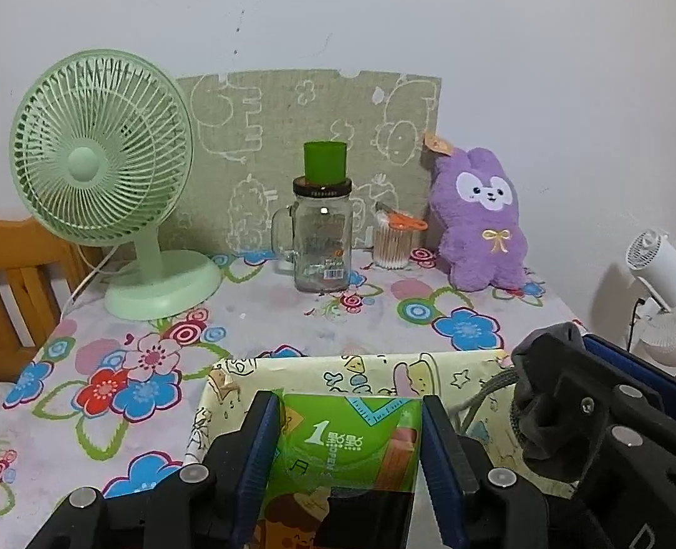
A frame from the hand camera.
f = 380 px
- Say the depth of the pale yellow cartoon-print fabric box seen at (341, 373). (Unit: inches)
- It's about 9.2 inches away.
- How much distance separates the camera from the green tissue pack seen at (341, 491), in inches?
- 3.9 inches or so.
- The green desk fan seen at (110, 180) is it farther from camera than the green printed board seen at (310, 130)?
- no
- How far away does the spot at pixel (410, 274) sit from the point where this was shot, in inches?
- Around 21.4 inches.
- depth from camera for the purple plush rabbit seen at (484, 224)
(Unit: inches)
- Maybe 19.4 inches.
